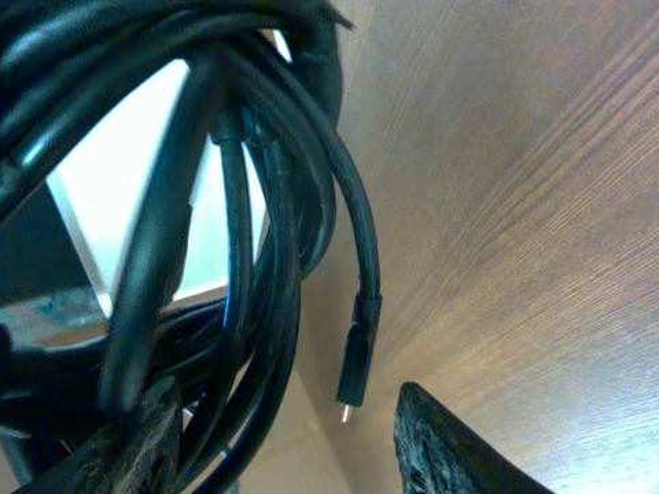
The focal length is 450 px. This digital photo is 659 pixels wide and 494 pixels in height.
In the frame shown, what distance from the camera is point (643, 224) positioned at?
1.017ft

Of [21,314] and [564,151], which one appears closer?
[564,151]

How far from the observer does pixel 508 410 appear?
1.548 ft

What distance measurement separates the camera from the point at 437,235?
0.493 meters

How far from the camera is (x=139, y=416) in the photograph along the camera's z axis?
2.86 inches

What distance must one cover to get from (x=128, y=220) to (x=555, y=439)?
2.338ft

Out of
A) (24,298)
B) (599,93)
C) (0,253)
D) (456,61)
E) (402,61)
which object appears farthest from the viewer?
(24,298)

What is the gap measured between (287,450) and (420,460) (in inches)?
39.09

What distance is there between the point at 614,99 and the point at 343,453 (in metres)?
0.849

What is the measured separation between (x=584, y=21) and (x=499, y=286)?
0.227 meters

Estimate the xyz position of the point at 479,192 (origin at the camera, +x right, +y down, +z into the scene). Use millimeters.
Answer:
(138, -50, 424)

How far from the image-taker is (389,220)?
567 mm

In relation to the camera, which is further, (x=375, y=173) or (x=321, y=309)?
(x=321, y=309)

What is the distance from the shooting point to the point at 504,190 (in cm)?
40.0

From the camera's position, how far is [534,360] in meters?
0.422

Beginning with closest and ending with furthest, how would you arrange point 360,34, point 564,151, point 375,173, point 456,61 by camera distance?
point 564,151 < point 456,61 < point 360,34 < point 375,173

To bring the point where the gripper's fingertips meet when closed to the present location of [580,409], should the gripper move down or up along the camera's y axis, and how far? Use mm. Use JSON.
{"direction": "down", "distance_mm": 103}

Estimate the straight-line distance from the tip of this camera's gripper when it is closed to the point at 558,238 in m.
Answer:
0.334

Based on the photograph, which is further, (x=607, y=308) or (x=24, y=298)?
(x=24, y=298)

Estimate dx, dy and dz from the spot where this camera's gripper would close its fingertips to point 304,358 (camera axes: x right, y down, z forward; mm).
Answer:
(-51, 218, 915)

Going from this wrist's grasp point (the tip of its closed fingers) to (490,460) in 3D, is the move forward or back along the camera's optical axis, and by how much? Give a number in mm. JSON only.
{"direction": "back", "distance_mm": 30}

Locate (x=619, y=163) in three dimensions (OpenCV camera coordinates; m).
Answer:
(0.192, -0.055, 0.312)

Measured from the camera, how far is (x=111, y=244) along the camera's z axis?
828 mm

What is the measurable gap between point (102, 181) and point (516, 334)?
2.054ft

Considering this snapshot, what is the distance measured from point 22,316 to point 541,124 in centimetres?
110.9

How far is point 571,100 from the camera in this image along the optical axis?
327mm

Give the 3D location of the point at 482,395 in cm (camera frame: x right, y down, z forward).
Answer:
(16.5, 16.2, 50.0)
